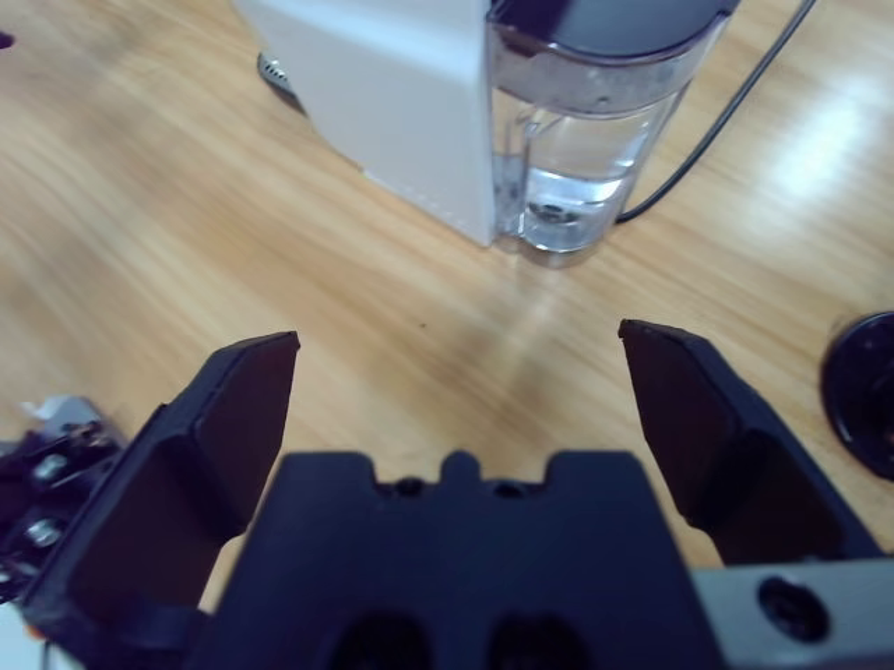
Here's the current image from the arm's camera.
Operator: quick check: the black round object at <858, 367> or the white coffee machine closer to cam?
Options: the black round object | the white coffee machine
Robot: the white coffee machine
